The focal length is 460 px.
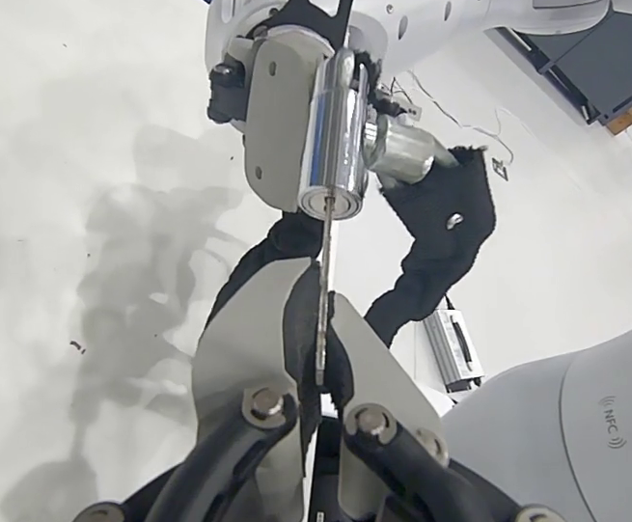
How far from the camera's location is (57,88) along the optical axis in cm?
43.2

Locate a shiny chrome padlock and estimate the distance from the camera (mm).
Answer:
(333, 138), 137 mm

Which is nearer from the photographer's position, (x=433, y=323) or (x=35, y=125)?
(x=35, y=125)

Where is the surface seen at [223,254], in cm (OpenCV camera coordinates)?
(-8.8, -0.6, 44.2)

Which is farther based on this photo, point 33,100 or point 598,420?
point 33,100

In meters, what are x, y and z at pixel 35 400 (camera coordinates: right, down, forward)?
(-0.184, 0.091, 0.292)

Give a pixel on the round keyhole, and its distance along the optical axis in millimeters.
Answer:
(322, 201), 138 millimeters

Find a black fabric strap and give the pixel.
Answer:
(444, 237)

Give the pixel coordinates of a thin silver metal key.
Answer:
(326, 245)

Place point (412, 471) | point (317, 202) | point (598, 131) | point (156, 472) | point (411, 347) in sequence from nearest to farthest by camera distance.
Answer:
point (412, 471)
point (317, 202)
point (156, 472)
point (411, 347)
point (598, 131)

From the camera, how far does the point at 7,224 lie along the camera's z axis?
0.34m

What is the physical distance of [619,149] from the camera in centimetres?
453.2

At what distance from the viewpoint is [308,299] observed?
123 millimetres

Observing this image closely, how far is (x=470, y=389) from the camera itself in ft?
4.79

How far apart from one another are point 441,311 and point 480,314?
46.9 centimetres

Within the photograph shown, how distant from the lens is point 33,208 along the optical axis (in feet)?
1.18

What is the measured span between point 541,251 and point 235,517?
2.77m

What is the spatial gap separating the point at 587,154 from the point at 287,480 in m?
4.51

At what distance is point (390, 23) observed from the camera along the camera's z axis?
35.3 centimetres

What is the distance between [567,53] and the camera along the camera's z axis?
3.90 meters

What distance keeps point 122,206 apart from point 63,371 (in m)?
0.16
